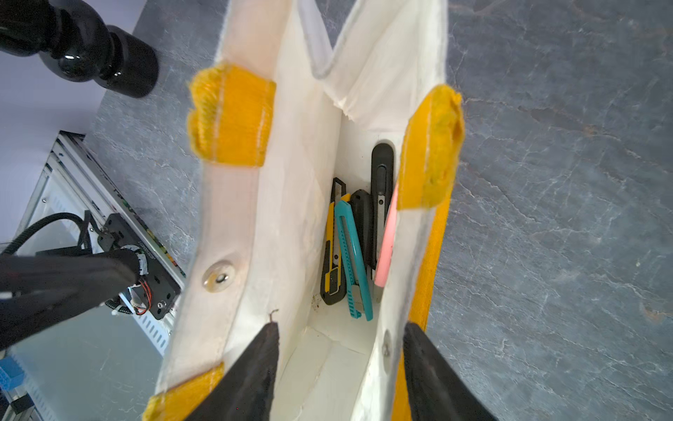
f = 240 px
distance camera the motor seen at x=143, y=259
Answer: 40.0cm from the camera.
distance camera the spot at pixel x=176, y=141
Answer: 38.8cm from the camera.
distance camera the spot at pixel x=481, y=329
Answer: 27.4cm from the camera.
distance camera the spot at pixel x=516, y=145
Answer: 25.8cm from the camera.
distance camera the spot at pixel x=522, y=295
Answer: 26.2cm from the camera.
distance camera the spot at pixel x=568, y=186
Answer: 24.7cm from the camera.
